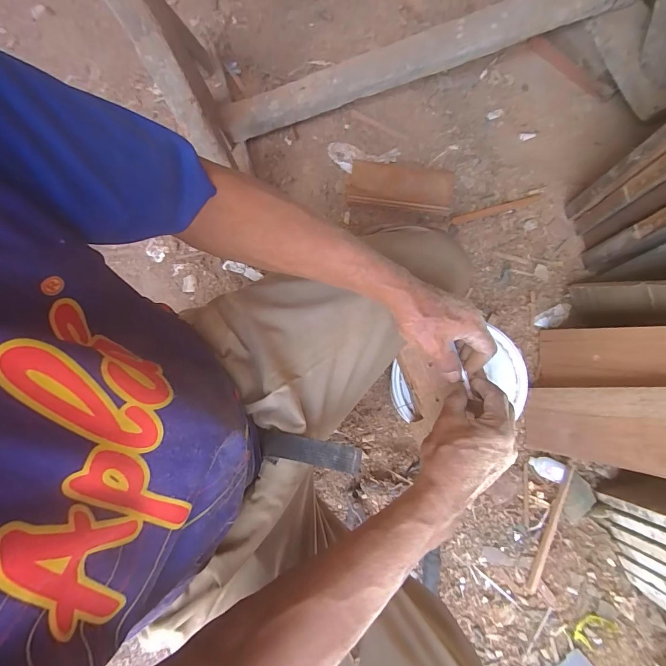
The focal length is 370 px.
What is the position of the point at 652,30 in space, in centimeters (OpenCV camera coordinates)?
(58.3, -55.2, 66.9)

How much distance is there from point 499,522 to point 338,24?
3.623 ft

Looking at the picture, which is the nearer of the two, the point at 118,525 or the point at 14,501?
the point at 14,501

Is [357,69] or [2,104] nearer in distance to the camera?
[2,104]

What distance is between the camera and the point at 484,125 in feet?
2.633

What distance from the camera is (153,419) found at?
226mm

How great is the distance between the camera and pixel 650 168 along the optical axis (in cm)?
56.0

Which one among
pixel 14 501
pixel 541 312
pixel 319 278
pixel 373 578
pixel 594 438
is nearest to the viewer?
pixel 14 501

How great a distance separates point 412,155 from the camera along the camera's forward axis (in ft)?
2.602

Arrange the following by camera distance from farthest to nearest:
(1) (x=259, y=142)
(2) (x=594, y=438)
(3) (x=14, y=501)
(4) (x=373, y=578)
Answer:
(1) (x=259, y=142)
(2) (x=594, y=438)
(4) (x=373, y=578)
(3) (x=14, y=501)

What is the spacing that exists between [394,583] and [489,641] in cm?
48.0

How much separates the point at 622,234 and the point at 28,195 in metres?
0.787

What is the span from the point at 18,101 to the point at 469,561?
79.5 cm

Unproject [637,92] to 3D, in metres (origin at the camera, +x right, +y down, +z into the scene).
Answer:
(0.584, -0.462, 0.703)

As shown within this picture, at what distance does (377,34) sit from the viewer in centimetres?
84.4

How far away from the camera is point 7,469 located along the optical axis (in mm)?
152

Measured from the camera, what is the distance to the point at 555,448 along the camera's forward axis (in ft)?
1.952

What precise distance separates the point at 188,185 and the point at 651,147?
0.663 metres

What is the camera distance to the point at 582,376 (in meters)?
0.599

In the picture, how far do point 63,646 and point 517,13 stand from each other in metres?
1.067

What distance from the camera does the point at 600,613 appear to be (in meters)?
0.583

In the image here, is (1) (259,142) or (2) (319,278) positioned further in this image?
(1) (259,142)

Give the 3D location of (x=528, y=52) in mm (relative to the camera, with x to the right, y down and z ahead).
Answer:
(444, -638, 834)
